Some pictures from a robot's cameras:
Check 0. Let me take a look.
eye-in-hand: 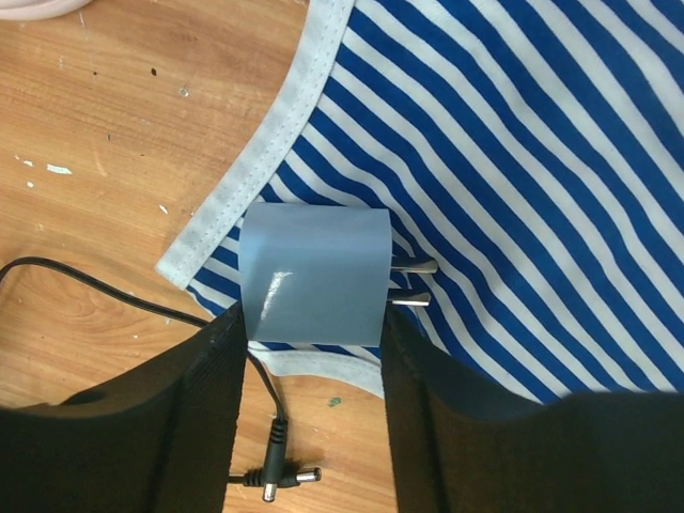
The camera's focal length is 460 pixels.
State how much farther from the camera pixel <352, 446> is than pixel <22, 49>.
About 52 mm.
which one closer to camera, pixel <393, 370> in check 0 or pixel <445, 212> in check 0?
Pixel <393, 370> in check 0.
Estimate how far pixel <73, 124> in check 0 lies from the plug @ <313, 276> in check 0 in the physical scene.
About 97 mm.
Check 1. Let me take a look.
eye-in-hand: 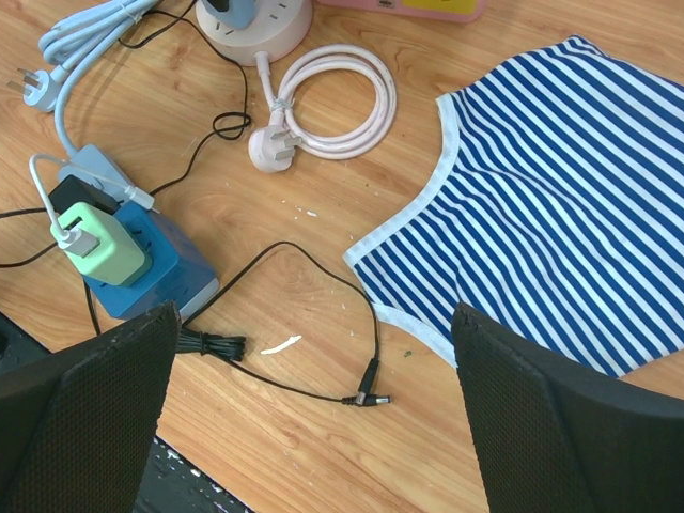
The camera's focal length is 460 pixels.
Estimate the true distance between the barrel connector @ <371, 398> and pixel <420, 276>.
About 95 mm.
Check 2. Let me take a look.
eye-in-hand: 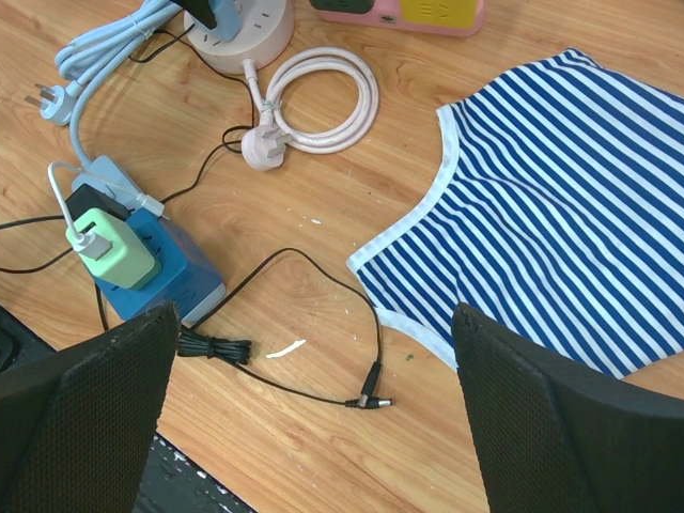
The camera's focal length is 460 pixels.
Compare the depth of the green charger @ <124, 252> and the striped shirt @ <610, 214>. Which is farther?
The striped shirt.
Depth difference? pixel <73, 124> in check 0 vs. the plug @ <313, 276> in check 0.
About 21 mm.
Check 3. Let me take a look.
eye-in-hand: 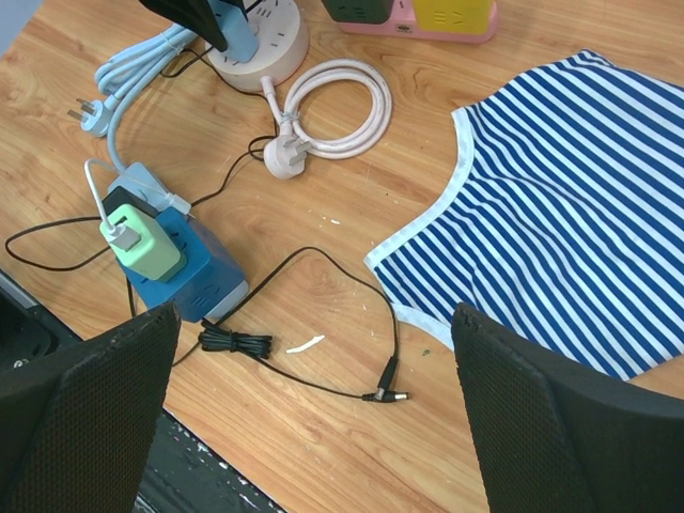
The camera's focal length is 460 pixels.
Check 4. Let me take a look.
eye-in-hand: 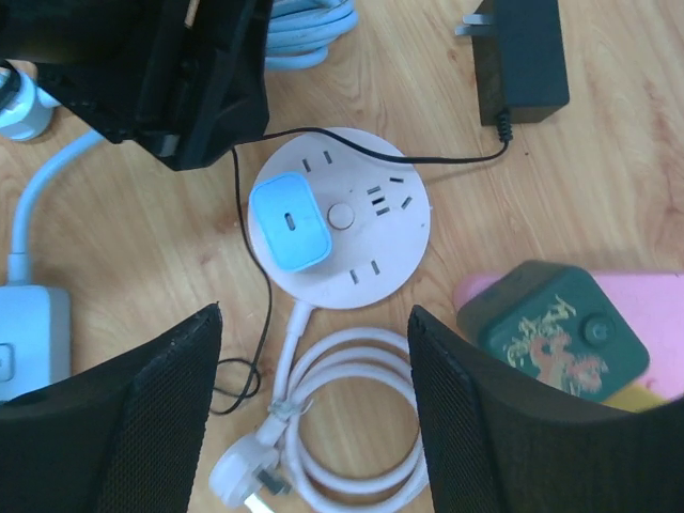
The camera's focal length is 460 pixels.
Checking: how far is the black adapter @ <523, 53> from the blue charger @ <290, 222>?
About 180 mm.
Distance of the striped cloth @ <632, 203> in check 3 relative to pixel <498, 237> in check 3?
About 91 mm.
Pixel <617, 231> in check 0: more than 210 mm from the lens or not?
No.
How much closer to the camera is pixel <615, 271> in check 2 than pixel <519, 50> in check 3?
89 mm.
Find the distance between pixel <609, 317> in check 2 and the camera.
About 310 mm.
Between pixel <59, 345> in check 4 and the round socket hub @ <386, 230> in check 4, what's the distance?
About 184 mm.
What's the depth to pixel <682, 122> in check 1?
About 300 mm.
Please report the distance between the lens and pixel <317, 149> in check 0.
About 138 mm.
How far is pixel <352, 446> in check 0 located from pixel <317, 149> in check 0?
About 125 mm.
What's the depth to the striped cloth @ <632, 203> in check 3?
About 322 mm.
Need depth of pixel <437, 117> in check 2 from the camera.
About 371 mm.
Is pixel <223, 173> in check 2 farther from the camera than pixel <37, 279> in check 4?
Yes.
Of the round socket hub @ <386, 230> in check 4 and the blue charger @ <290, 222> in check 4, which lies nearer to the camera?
The blue charger.
